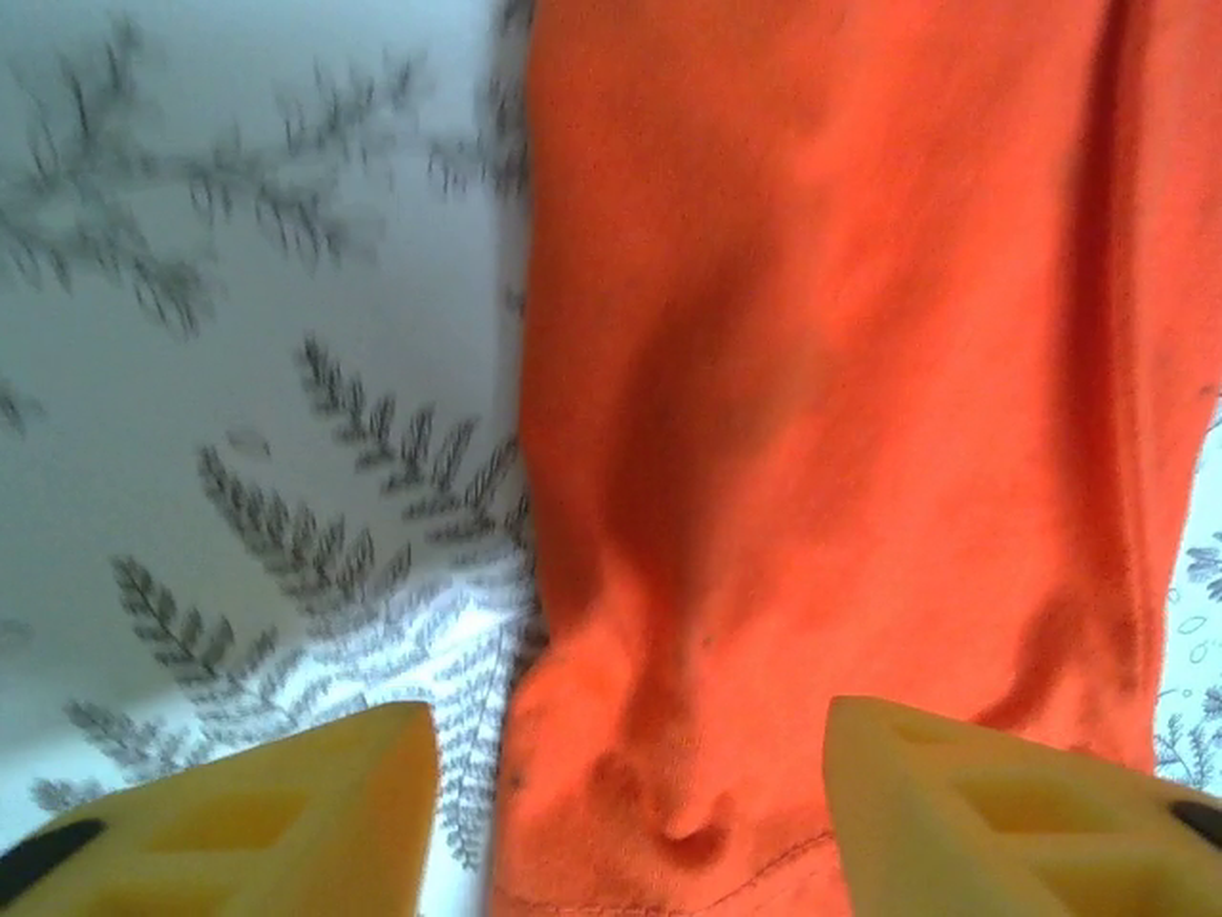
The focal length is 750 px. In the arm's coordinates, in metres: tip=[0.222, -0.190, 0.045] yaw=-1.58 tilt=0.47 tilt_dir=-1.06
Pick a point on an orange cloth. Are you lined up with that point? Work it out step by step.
Orange cloth: pixel (875, 300)
Going straight down, the gripper lands at: (557, 637)
Offset right in the image ≈ 0.057 m
Offset up in the image ≈ 0.052 m
Image right, in the arm's axes = (cos(yaw), sin(yaw)) = (cos(-1.58), sin(-1.58)) = (-0.009, -1.000)
Image up, in the arm's axes = (-sin(yaw), cos(yaw)) = (1.000, -0.009)
Move = offset right * image right + offset up * image up = 0.057 * (-0.009, -1.000) + 0.052 * (1.000, -0.009) = (0.051, -0.057) m
New position = tip + move = (0.222, -0.190) + (0.051, -0.057) = (0.273, -0.247) m
Distance to move = sqrt(0.051^2 + (-0.057)^2) = 0.076 m
Lined up (within 0.02 m)? 0.076 >= 0.02, so no
